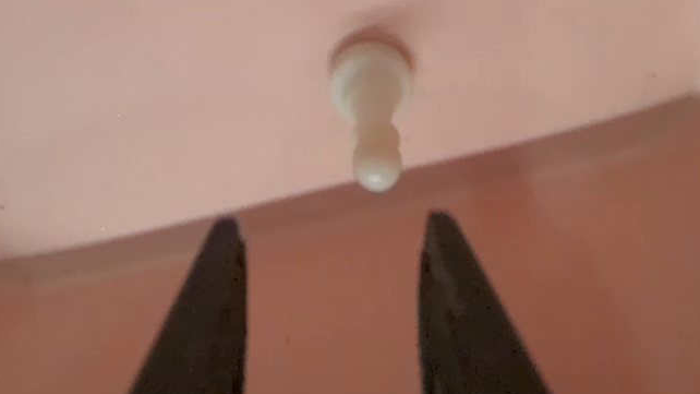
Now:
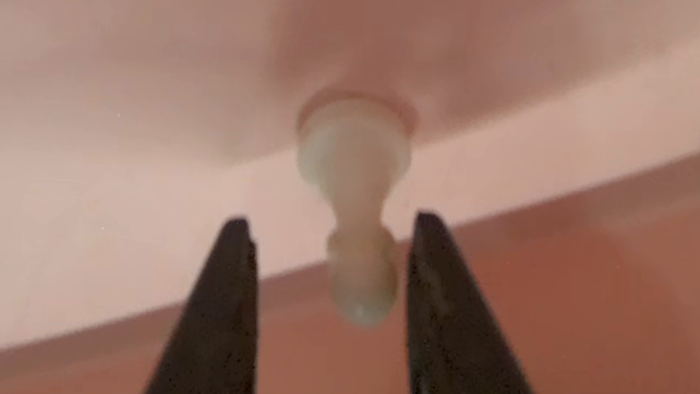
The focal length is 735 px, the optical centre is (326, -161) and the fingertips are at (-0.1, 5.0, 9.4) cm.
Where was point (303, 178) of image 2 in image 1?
[332, 99]
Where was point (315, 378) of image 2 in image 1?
[326, 272]
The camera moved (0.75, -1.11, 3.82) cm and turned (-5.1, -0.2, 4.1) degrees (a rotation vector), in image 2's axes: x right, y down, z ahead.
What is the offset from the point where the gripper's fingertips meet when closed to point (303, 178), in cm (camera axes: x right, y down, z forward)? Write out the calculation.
Match in image 1: (332, 99)
Lens distortion: small
Corrected for the turn = (332, 99) rotated by (5.1, 0.2, -4.1) degrees = (350, 26)
Parallax in y = 26 - 178 = -152 px
Pixels from centre = 26 - (-161) = 187 px
Depth = (focal length × move down - pixels from centre × move ahead) / parallax = (735 × (-1.11) - 187 × 3.82) / (-152) = (-815.85 - 714.34) / (-152) = -1530.19 / (-152) = 10.1 cm
Right of the camera ≈ -0.3 cm
Down from the camera ≈ 4.4 cm
From the fingertips = (right, down, depth) - fingertips = (-0.3, 4.4, 10.1) - (-0.1, 5.0, 9.4) = (-0.2, -0.6, 0.7) cm
If I closed now, would that point be between the fingertips? maybe
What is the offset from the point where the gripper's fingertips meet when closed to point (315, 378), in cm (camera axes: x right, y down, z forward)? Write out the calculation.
Match in image 1: (326, 272)
Lens distortion: small
Corrected for the turn = (326, 272) rotated by (5.1, 0.2, -4.1) degrees = (356, 187)
Parallax in y = 187 - 378 = -191 px
Pixels from centre = 187 - (-161) = 348 px
Depth = (focal length × move down - pixels from centre × move ahead) / parallax = (735 × (-1.11) - 348 × 3.82) / (-191) = (-815.85 - 1329.36) / (-191) = -2145.21 / (-191) = 11.2 cm
Right of the camera ≈ -0.2 cm
Down from the camera ≈ 7.7 cm
From the fingertips = (right, down, depth) - fingertips = (-0.2, 7.7, 11.2) - (-0.1, 5.0, 9.4) = (-0.1, 2.7, 1.8) cm
If I closed now, would that point be between the fingertips? no
